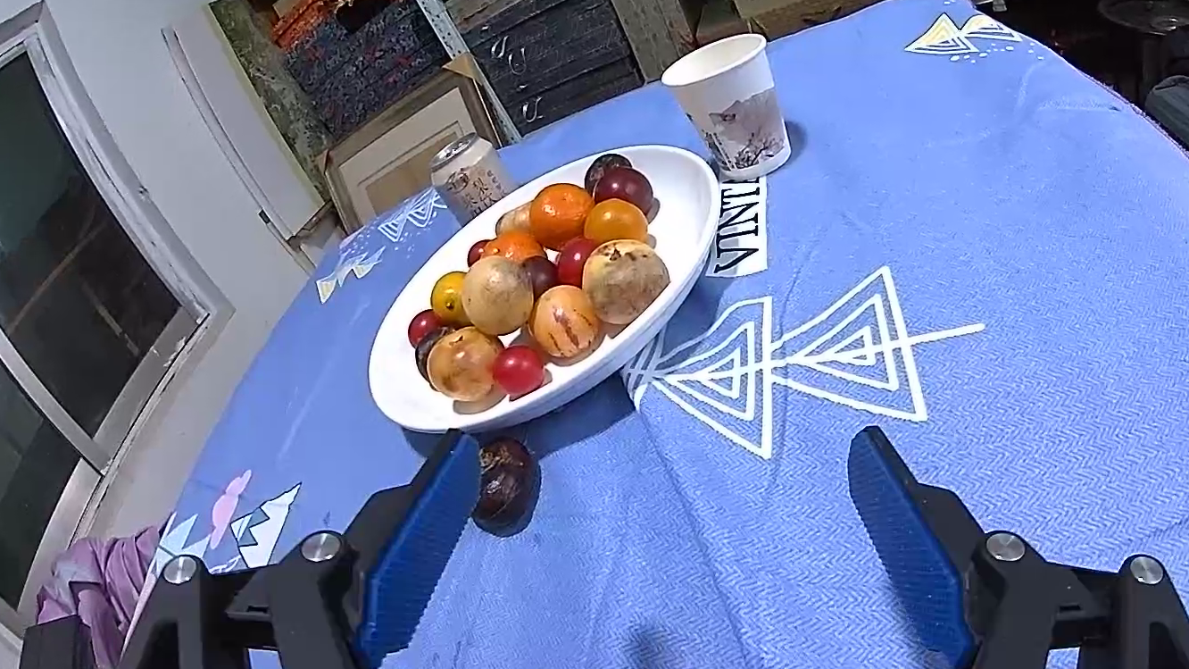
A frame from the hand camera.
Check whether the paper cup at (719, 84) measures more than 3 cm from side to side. Yes
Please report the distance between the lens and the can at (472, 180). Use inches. Around 17.2 in
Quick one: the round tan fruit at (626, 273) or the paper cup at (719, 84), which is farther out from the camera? The paper cup
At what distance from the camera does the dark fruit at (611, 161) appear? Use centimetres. Around 39.3 cm
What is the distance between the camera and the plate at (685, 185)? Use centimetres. Around 34.9 cm
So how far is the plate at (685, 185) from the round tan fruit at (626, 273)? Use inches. Around 4.3 in
